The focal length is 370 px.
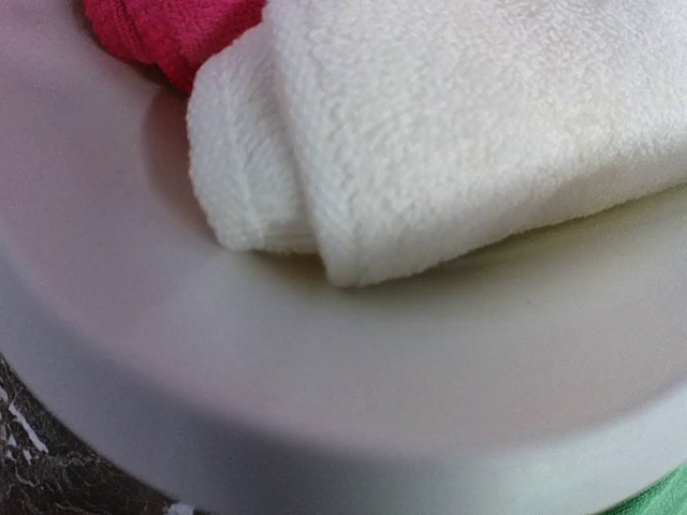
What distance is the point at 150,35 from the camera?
5.3 cm

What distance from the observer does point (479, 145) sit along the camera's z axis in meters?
0.038

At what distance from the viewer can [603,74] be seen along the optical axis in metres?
0.037

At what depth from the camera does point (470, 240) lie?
0.045 meters

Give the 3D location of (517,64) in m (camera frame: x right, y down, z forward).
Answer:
(0.023, -0.024, 0.038)

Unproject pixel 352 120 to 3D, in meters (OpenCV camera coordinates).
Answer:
(0.002, -0.015, 0.037)

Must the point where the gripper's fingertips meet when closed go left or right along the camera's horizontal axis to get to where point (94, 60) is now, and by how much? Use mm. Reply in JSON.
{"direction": "left", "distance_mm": 45}

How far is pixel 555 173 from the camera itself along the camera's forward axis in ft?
0.131

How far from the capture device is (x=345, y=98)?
0.123 feet

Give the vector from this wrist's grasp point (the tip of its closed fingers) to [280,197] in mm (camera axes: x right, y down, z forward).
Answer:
(-9, -61, -50)

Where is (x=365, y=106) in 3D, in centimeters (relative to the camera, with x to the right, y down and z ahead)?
(0.3, -1.6, 3.7)

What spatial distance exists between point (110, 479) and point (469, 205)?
14.3 centimetres

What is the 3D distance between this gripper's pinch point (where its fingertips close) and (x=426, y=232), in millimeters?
77

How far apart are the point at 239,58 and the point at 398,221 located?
0.100ft

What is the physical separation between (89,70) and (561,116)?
0.072 meters

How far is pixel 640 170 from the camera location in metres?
0.041

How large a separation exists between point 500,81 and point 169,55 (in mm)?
58

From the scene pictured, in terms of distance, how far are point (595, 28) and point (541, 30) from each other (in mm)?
10

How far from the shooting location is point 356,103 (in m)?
0.037

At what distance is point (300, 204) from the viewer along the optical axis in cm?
4.3
